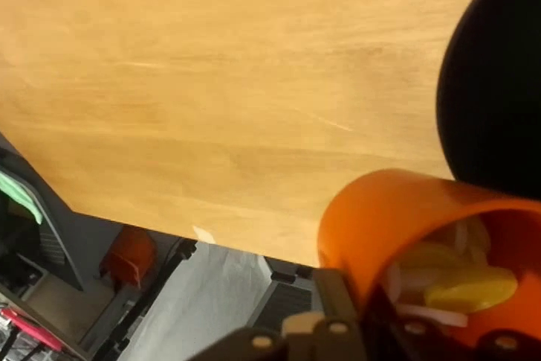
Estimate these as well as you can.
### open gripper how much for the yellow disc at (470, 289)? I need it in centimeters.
1.5 cm

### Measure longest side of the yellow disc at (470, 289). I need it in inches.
1.2 in

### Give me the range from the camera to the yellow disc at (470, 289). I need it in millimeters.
171 mm

